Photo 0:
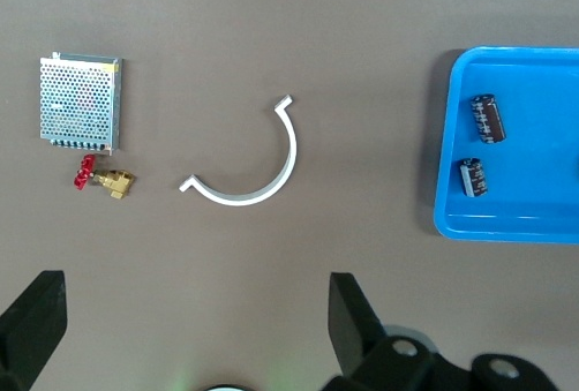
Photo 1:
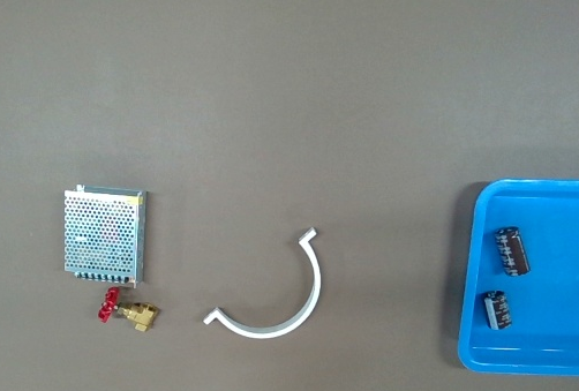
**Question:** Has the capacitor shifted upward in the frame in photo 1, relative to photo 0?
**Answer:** no

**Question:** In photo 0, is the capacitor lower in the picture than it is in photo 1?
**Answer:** no

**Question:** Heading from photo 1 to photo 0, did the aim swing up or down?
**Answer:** down

